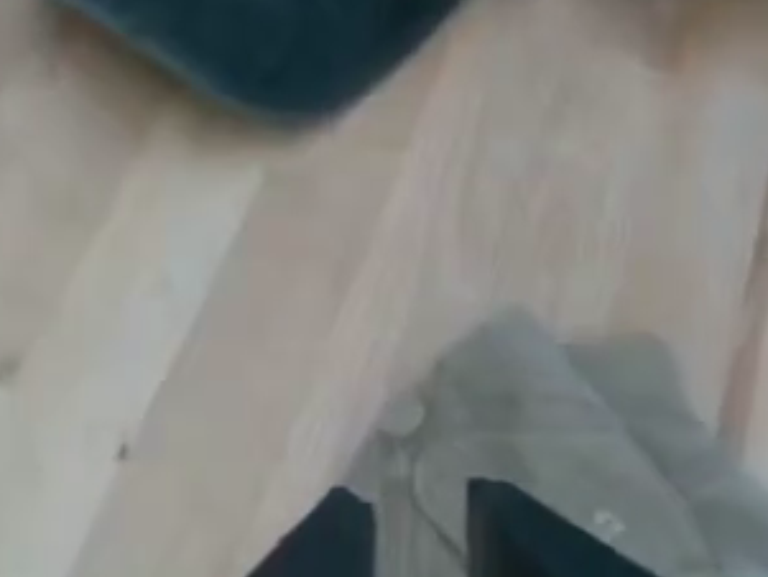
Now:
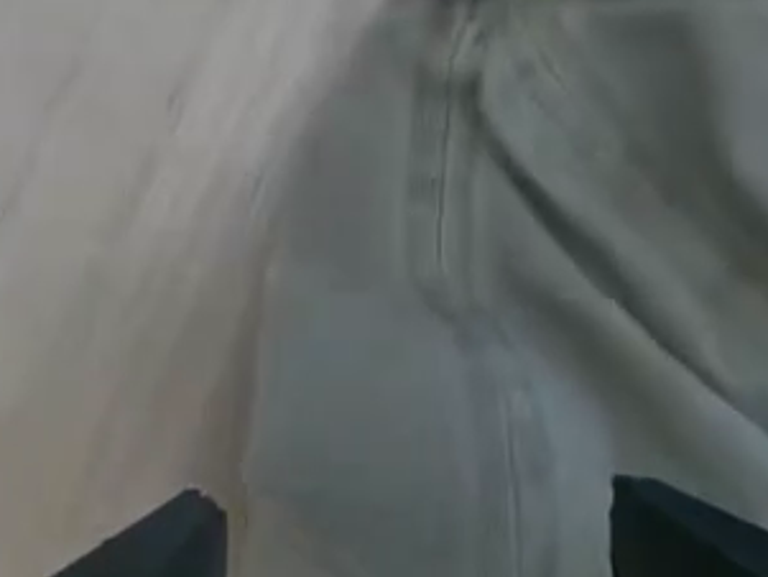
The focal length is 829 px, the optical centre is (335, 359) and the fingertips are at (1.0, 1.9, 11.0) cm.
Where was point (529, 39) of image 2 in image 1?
[438, 457]
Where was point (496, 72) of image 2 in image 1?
[421, 477]
